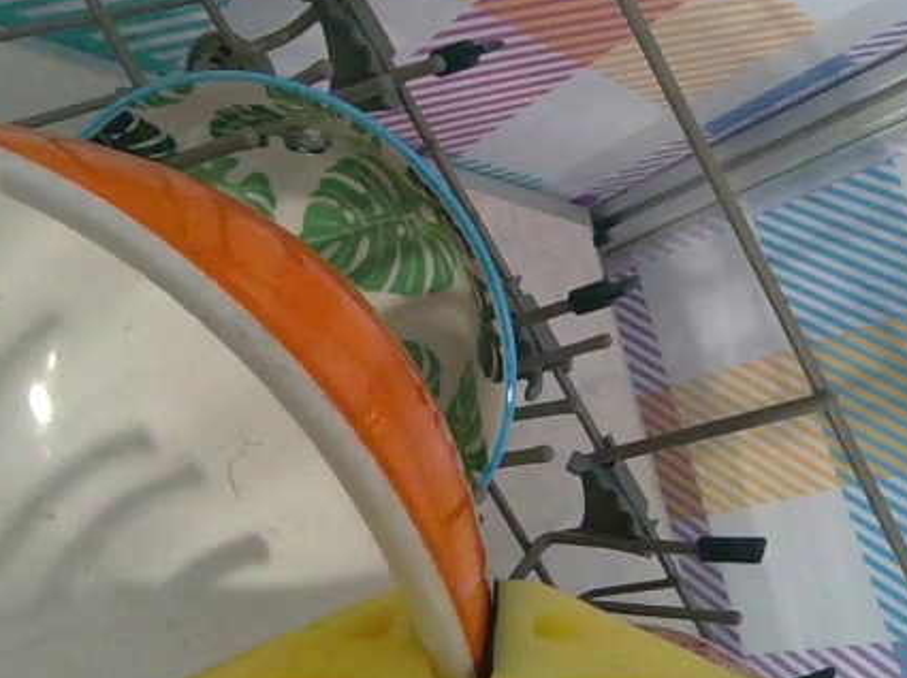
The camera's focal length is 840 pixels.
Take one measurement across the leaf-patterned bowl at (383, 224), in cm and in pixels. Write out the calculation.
Actual span ≈ 9.4 cm
Opposite edges: (175, 75), (515, 380)
Span in pixels = √((515 - 175)² + (380 - 75)²) = 457 px
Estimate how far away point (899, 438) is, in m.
0.475
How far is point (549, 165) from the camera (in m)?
0.509
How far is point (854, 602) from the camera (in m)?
0.483
